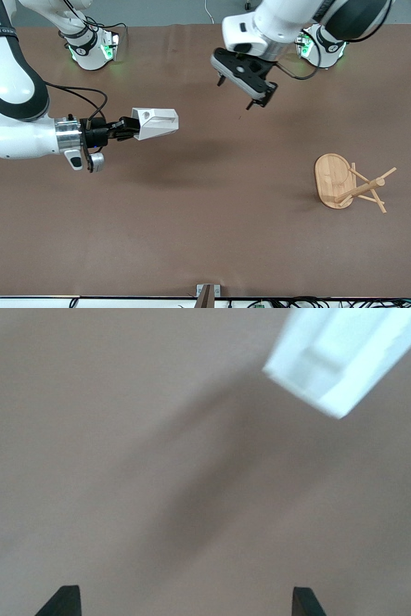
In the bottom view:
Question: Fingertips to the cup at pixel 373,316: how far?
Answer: Looks like 0.274 m.

